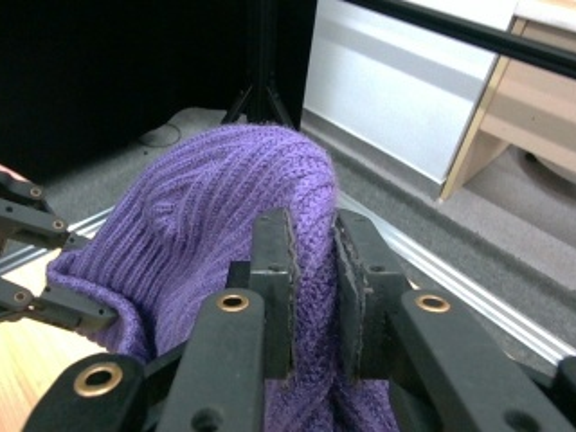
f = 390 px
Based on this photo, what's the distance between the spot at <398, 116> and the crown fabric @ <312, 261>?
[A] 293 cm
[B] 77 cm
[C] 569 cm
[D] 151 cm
D
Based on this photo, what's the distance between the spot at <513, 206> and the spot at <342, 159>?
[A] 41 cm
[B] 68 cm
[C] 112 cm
B
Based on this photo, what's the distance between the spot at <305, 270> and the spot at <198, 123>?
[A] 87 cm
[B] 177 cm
B
